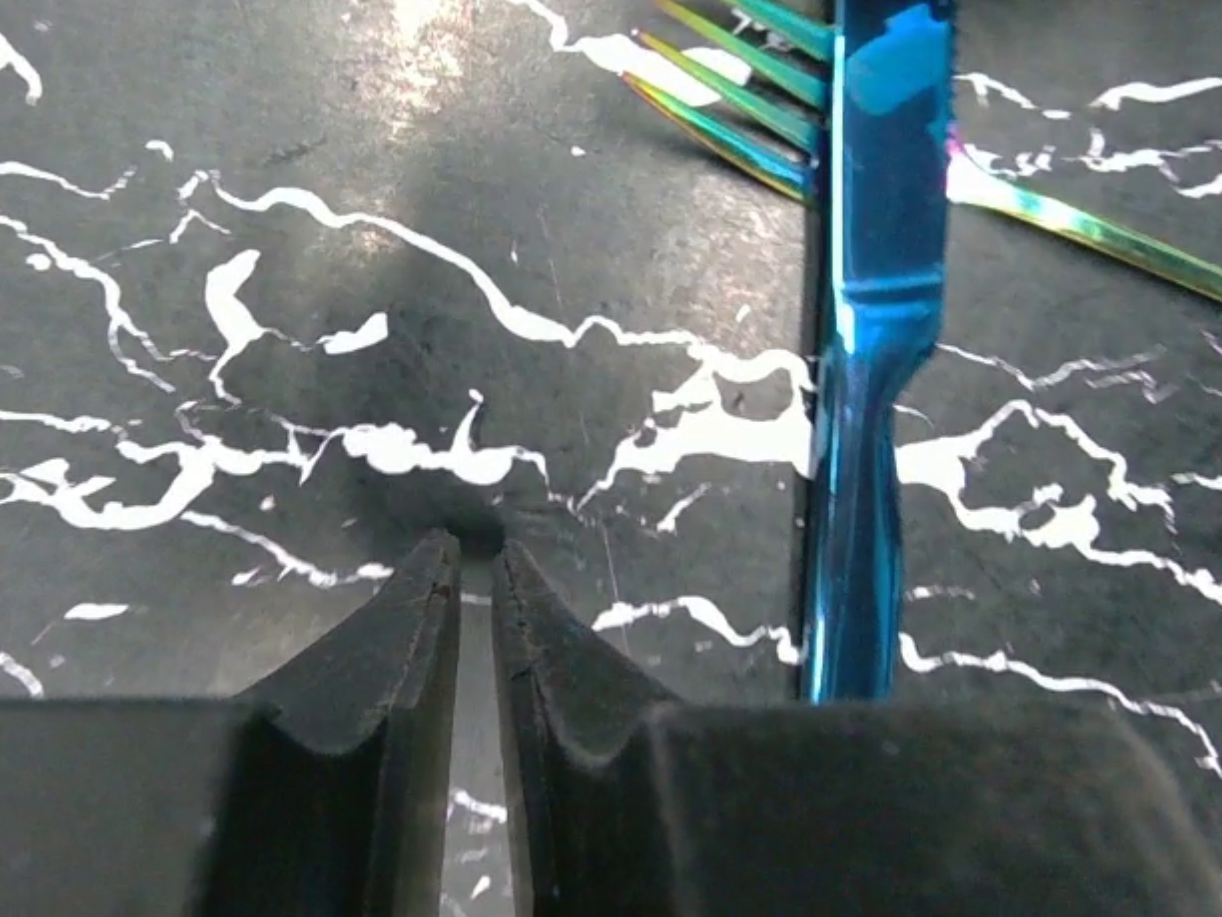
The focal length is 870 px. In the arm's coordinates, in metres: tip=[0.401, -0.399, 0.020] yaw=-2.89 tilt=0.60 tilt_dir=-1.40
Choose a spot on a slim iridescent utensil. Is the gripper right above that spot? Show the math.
Slim iridescent utensil: pixel (757, 156)
Spot straight below the gripper: (471, 541)
Gap right in the picture ≈ 0.046 m
Gap up in the picture ≈ 0.065 m
Picture right, in the arm's axes = (cos(yaw), sin(yaw)) = (cos(-2.89), sin(-2.89)) = (-0.969, -0.249)
Picture up, in the arm's axes = (-sin(yaw), cos(yaw)) = (0.249, -0.969)
Move = gap right × picture right + gap up × picture up = 0.046 × (-0.969, -0.249) + 0.065 × (0.249, -0.969) = (-0.028, -0.074) m
New position = tip + move = (0.401, -0.399) + (-0.028, -0.074) = (0.373, -0.473) m
Distance to move = √((-0.028)² + (-0.074)²) = 0.079 m
Lined up (within 0.02 m)? 0.079 ≥ 0.02, so no
